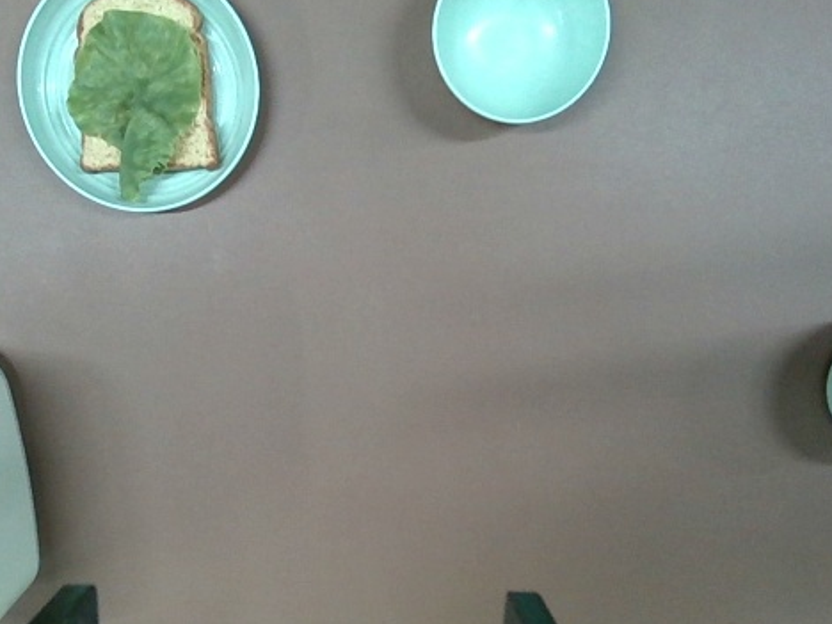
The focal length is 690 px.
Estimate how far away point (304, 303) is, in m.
0.62
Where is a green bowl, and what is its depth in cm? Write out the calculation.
Pixel: (523, 18)
Edges: (432, 29), (608, 29)
Apparent span = 608 - 432 = 176 px
True span ~ 13.4 cm
Distance = focal length * true span / apparent span = 690 * 13.4 / 176 = 52.5 cm
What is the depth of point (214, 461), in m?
0.65
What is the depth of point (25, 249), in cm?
61.4
